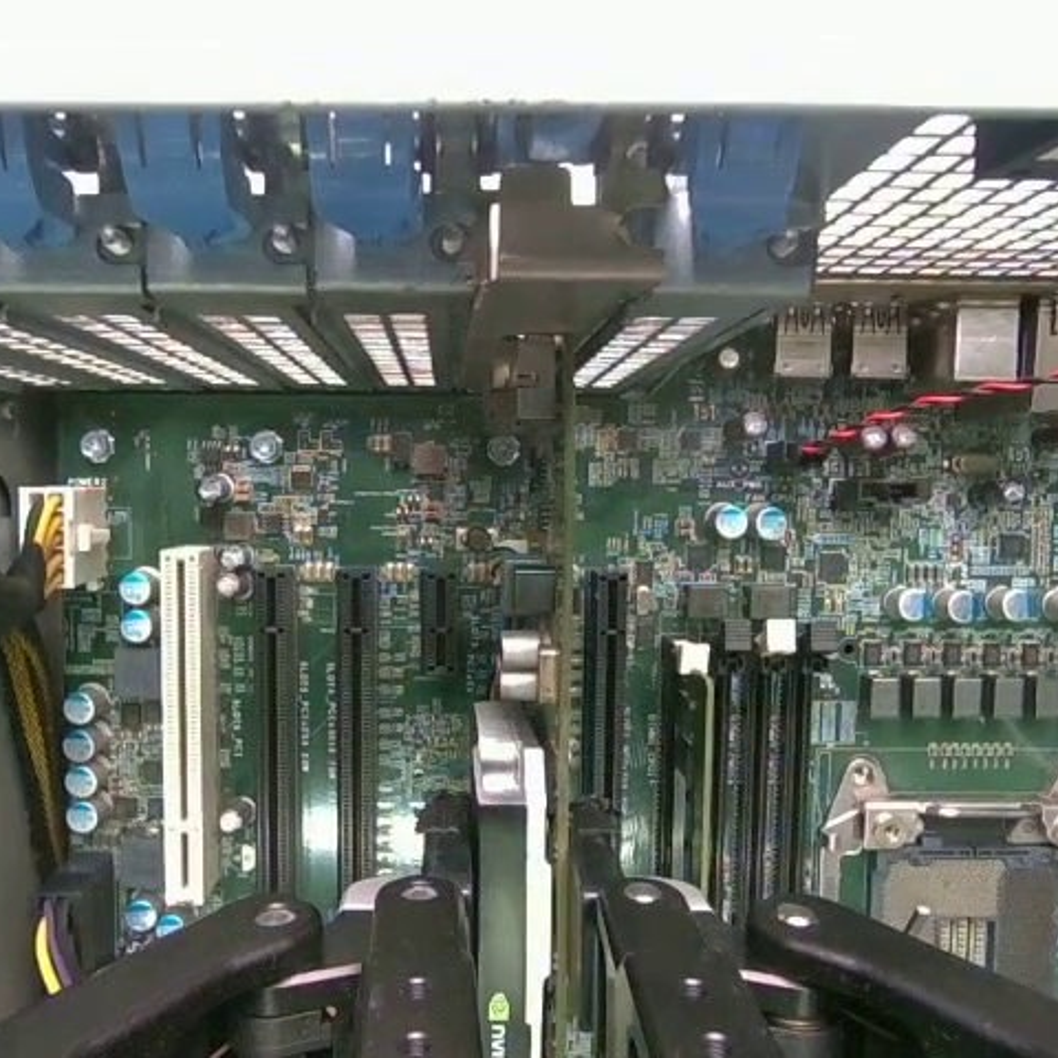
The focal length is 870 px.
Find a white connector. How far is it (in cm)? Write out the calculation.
Pixel: (186, 567)
Endpoints: (186, 547), (193, 904)
Size in the image = sqrt((193 - 186)^2 + (904 - 547)^2) = 357 px
Actual size ≈ 8.6 cm
Depth = focal length * actual size / size in the image = 870 * 8.6 / 357 = 21.0 cm
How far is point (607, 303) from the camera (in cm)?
11.6
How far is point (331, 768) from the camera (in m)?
0.219
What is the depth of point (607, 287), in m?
0.109
